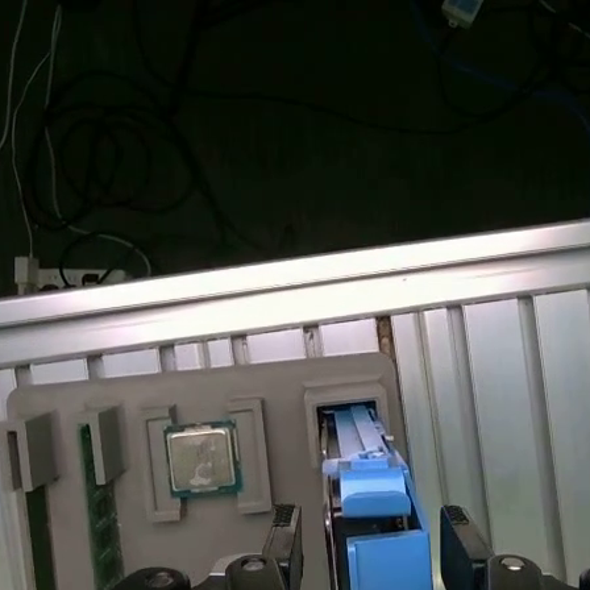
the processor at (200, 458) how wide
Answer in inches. 1.4
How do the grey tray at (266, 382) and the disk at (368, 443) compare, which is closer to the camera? disk
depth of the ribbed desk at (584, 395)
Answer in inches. 11.4
